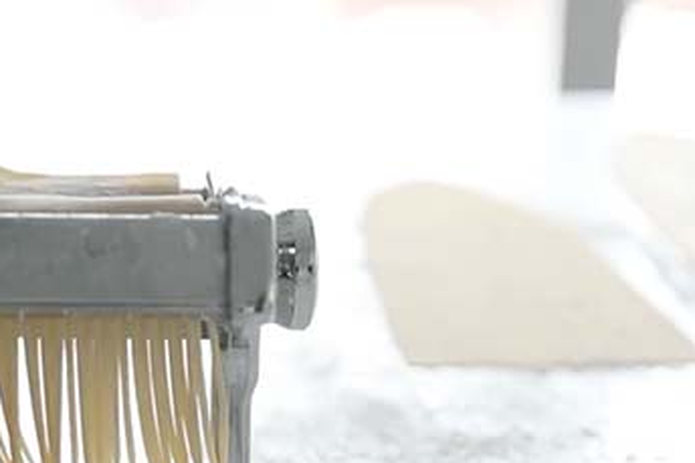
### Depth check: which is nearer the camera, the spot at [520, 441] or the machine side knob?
That would be the machine side knob.

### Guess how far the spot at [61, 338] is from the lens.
1048 mm.

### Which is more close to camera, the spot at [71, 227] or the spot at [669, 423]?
The spot at [71, 227] sits closer.

